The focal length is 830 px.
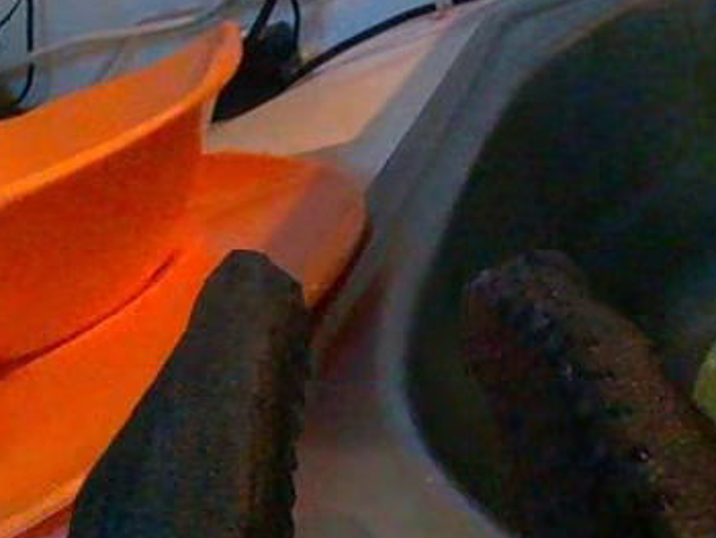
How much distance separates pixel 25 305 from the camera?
0.239 meters

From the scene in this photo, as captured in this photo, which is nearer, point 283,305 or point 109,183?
point 283,305

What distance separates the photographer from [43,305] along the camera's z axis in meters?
0.244

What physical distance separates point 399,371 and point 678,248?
24.7cm

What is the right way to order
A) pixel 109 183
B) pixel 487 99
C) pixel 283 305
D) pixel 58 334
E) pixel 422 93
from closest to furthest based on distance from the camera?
1. pixel 283 305
2. pixel 109 183
3. pixel 58 334
4. pixel 487 99
5. pixel 422 93

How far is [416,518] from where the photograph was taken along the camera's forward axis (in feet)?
0.456

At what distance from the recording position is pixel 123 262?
256 millimetres

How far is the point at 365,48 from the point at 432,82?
0.409 ft

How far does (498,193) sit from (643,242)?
4.73 inches

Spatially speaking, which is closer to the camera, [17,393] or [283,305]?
[283,305]

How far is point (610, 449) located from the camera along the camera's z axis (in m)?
0.069

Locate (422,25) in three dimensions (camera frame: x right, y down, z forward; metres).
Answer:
(0.039, -0.148, 0.487)

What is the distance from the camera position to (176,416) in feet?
0.228

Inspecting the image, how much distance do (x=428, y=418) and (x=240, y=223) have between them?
0.131m

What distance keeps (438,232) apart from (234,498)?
0.192 metres

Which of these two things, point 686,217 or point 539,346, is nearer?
point 539,346

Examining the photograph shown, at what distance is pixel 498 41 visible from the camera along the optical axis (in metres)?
0.390

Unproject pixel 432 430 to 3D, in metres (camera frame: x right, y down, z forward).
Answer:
(0.016, 0.035, 0.181)

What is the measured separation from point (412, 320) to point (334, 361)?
0.101 feet

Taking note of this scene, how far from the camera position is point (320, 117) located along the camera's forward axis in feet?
1.354

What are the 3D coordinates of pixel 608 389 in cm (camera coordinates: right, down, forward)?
(2.2, 1.0, 7.3)

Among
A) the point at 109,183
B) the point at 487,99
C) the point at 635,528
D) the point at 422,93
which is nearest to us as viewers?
the point at 635,528

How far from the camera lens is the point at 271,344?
82mm
